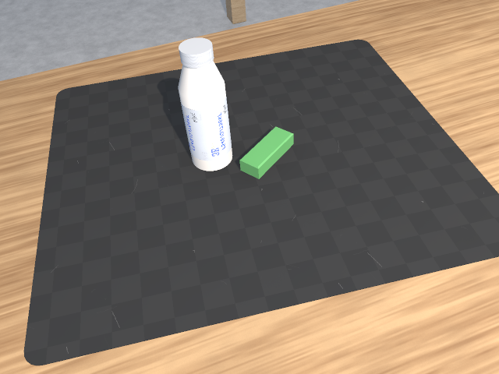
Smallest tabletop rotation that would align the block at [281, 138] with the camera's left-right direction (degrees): 54°
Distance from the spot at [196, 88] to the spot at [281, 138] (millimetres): 117 mm
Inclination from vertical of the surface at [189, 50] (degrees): 89°
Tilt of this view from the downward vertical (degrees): 44°
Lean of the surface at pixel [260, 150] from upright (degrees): 90°
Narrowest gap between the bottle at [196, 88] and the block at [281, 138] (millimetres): 18 mm
